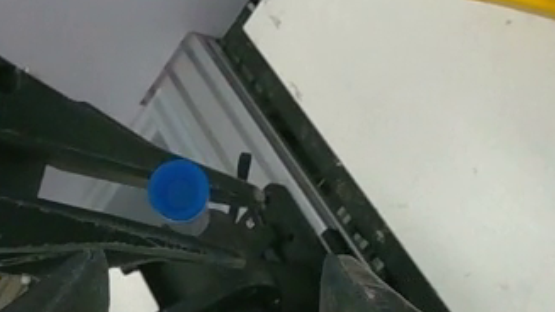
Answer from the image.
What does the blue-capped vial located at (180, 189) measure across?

Just about 1.3 centimeters.

